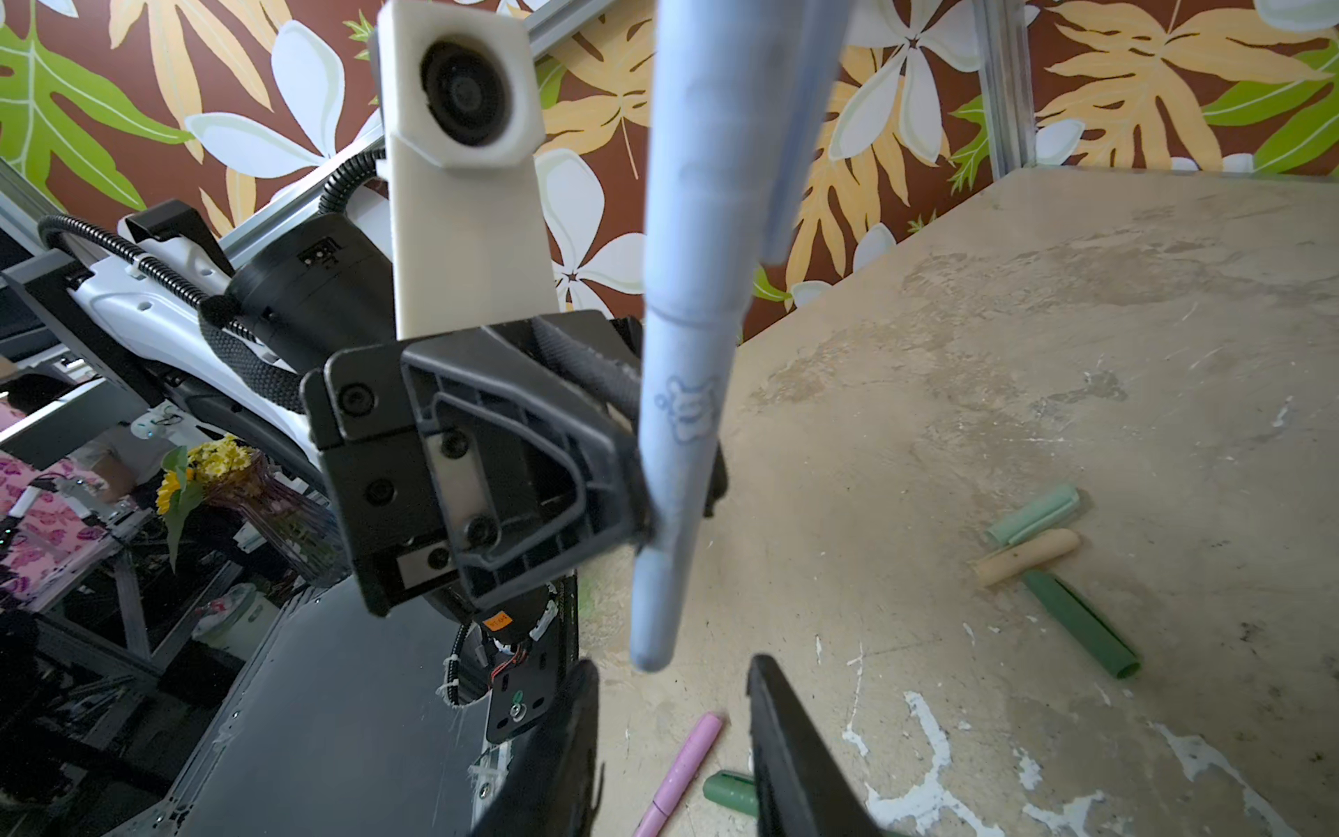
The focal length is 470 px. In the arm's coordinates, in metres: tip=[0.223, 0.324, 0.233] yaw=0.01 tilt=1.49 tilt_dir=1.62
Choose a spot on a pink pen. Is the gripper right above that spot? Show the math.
Pink pen: pixel (704, 734)
Where the gripper would land: (662, 685)
Error right in the picture ≈ -0.082 m (measured in the arm's xy plane; from this camera angle, the point appears right of the landing spot)
Error up in the picture ≈ 0.100 m (measured in the arm's xy plane; from this camera angle, the point appears below the landing spot)
Picture right, in the arm's axes = (cos(yaw), sin(yaw)) = (cos(0.01), sin(0.01)) = (1.000, 0.010)
Picture up, in the arm's axes = (-sin(yaw), cos(yaw)) = (-0.010, 1.000)
Move = error right × picture right + error up × picture up = -0.082 × (1.000, 0.010) + 0.100 × (-0.010, 1.000) = (-0.083, 0.099) m
Target = tip + move = (0.223, 0.324) + (-0.083, 0.099) = (0.140, 0.423) m
Length of the move = √((-0.083)² + 0.099²) = 0.129 m
Lined up (within 0.02 m)? 0.129 ≥ 0.02, so no
